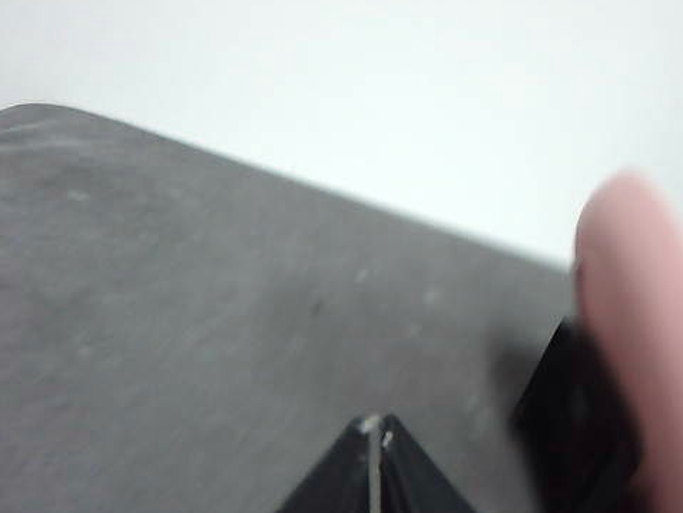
I'm trying to figure out if the black rack near <573, 439> or the pink plate near <666, 381> is closer to the camera. Which?
The pink plate
How far does the camera sit from the surface at <662, 305>? Answer in inches. No need to be exact.
11 inches
Tell me the distance between the black rack near <573, 439> and the pink plate near <666, 381>. Answer in inches. No need to be exact.
4 inches
Tell me how far it is between the surface at <32, 360> and the surface at <128, 174>. Answer in inches. No need to be exact.
12 inches
